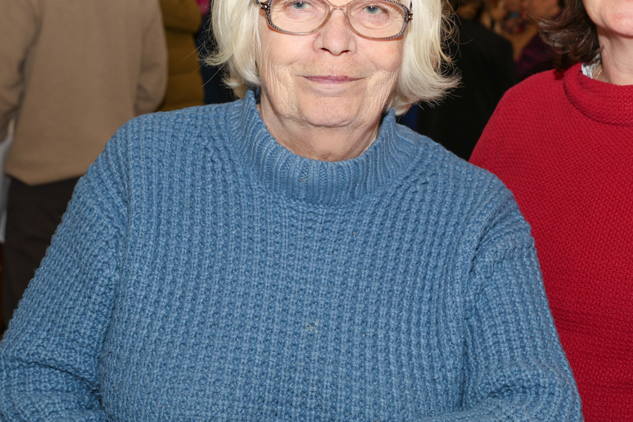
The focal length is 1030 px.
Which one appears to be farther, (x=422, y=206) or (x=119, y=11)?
(x=119, y=11)

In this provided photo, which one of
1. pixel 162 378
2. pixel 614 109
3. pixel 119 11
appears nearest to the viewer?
pixel 162 378

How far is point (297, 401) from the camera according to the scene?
1.30 metres

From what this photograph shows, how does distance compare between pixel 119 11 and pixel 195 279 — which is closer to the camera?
pixel 195 279

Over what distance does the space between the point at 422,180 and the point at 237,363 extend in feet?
1.14

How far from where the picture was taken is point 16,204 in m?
3.43

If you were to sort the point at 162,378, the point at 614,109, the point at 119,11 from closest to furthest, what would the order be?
the point at 162,378
the point at 614,109
the point at 119,11

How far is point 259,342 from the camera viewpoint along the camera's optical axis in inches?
51.5

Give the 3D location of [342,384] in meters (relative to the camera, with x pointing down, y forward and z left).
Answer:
(0.22, 1.30, -0.03)

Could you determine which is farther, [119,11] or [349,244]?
[119,11]

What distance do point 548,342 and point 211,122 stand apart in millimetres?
544

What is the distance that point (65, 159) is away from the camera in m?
3.39

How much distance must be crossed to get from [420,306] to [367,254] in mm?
95

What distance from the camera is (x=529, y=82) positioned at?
177 centimetres

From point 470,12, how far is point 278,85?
11.7 feet

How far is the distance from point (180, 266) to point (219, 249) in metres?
0.05

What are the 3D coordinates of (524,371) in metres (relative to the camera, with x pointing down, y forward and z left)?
(0.20, 1.26, -0.25)

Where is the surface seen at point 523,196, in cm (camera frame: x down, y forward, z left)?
(-2, 162, -33)

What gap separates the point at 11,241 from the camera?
11.2ft

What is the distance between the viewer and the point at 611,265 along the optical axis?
4.78ft

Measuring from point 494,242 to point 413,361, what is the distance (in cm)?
19

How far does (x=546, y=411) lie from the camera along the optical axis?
124 cm

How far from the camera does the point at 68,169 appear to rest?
338cm
